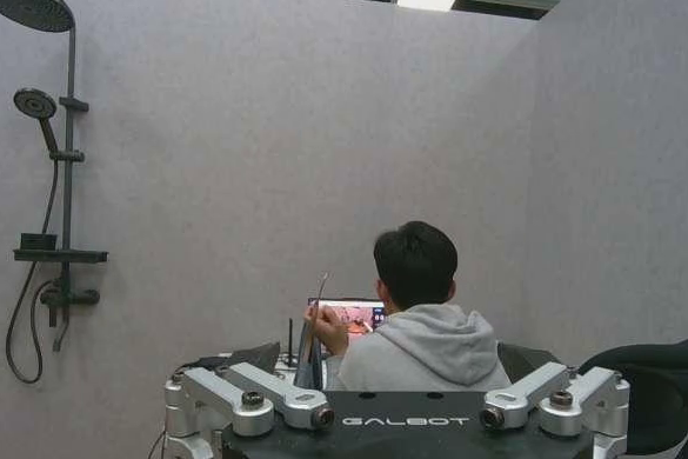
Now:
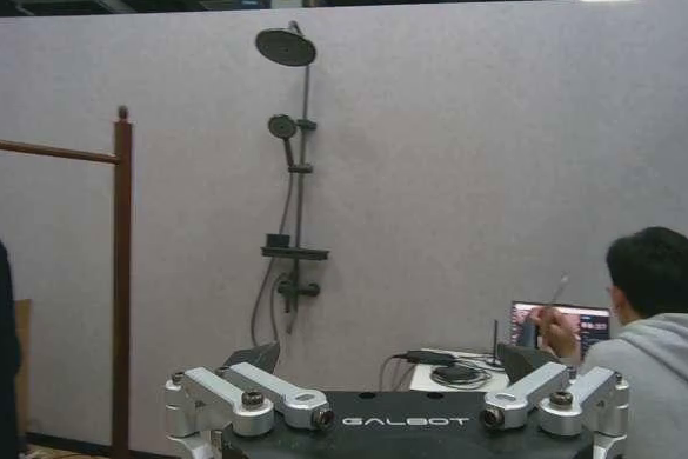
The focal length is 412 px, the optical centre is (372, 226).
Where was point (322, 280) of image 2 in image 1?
[102, 286]
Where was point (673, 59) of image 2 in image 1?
[450, 68]
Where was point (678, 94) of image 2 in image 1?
[454, 101]
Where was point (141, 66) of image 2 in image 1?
out of view
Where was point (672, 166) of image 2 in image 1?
[451, 165]
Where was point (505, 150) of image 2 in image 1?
[302, 144]
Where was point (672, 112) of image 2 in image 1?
[450, 116]
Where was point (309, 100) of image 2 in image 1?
[77, 76]
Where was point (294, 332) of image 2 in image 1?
[65, 348]
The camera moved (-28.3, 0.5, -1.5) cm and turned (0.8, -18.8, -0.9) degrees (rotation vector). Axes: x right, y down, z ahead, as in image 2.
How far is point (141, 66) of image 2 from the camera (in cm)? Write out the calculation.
Match in image 1: out of view, so can't triangulate
Estimated depth ~ 200.9 cm
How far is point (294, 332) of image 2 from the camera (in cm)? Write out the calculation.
Match in image 1: (65, 348)
Lens distortion: too large to triangulate
Estimated depth ~ 191.5 cm
